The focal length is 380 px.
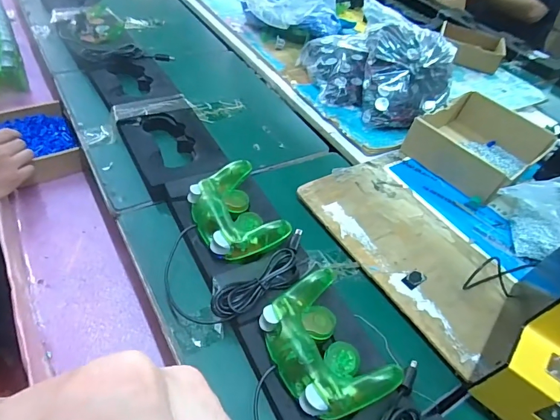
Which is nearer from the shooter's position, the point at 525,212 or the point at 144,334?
the point at 144,334

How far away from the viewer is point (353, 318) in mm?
459

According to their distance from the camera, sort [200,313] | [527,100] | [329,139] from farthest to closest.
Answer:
[527,100] > [329,139] > [200,313]

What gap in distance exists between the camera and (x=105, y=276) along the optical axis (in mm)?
565

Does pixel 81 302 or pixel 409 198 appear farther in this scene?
pixel 409 198

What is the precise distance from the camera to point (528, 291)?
535 millimetres

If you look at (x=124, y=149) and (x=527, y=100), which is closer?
(x=124, y=149)

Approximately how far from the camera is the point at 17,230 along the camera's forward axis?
58.5 cm

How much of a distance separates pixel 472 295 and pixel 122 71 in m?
0.707

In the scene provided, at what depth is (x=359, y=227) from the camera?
1.865ft

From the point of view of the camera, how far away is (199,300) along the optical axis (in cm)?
45.6

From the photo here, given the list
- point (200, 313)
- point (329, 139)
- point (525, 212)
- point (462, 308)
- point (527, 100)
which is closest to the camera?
point (200, 313)

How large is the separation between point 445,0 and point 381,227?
1.302 meters

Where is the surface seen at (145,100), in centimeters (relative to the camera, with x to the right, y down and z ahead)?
(-24.2, -19.7, 67.5)

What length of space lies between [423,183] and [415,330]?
280 millimetres

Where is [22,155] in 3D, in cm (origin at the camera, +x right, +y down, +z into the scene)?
(-40.6, -8.6, 57.7)

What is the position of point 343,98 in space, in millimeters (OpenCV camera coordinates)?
(127, -226, 789)

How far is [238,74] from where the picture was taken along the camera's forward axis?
2.837 ft

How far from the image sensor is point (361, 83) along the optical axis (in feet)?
2.586

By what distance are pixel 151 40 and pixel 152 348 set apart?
729mm

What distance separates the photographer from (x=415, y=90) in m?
0.745

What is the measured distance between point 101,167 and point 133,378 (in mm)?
560

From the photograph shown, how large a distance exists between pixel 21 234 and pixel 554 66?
1.334 metres
